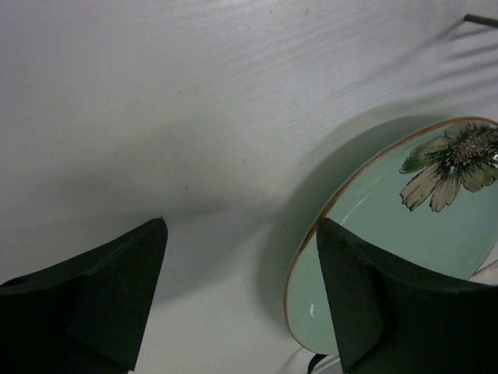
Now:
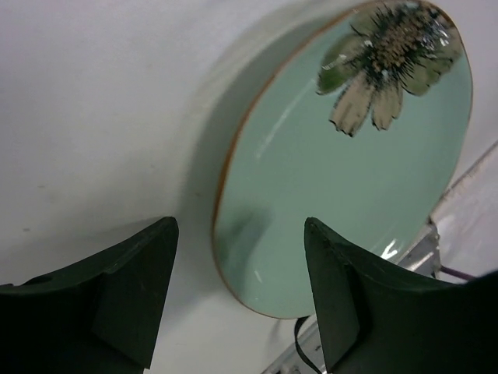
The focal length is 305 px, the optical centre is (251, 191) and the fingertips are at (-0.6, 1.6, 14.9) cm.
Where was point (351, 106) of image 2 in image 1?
[419, 187]
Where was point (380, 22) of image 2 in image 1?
[464, 133]
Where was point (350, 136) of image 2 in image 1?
[410, 210]
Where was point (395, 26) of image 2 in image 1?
[474, 138]
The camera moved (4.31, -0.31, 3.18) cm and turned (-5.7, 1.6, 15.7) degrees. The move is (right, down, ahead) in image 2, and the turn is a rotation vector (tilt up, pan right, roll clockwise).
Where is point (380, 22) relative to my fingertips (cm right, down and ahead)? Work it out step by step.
In image 1: (464, 133)
Lens distortion: small
Corrected for the turn = (464, 133) rotated by (5.7, -1.6, -15.7) degrees = (431, 47)
Shift in x = 431 − 380 = 51 px
Pixels from centre = 431 − 251 = 180 px
Depth = (focal length × move right − pixels from centre × move ahead) / shift = (305 × 4.31 − 180 × 3.18) / 51 = (1314.55 − 572.4) / 51 = 742.15 / 51 = 14.6 cm
Right of the camera = (x − centre x) × depth / focal length = (380 − 251) × 14.6 / 305 = 6.2 cm
Down from the camera = (y − centre y) × depth / focal length = (22 − 191) × 14.6 / 305 = -8.1 cm
From the fingertips = (right, down, depth) − fingertips = (6.2, -8.1, 14.6) − (-0.6, 1.6, 14.9) = (6.8, -9.7, -0.3) cm
Would closing now pinch that exact spot? no
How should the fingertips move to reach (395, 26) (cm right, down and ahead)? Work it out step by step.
In image 1: (474, 138)
Lens distortion: small
Corrected for the turn = (474, 138) rotated by (5.7, -1.6, -15.7) degrees = (441, 49)
Shift in x = 441 − 395 = 46 px
Pixels from centre = 441 − 251 = 190 px
Depth = (focal length × move right − pixels from centre × move ahead) / shift = (305 × 4.31 − 190 × 3.18) / 46 = (1314.55 − 604.2) / 46 = 710.35 / 46 = 15.4 cm
Right of the camera ≈ 7.4 cm
Down from the camera ≈ -8.5 cm
From the fingertips = (right, down, depth) − fingertips = (7.4, -8.5, 15.4) − (-0.6, 1.6, 14.9) = (8.0, -10.1, 0.5) cm
Would closing now pinch that exact spot? no
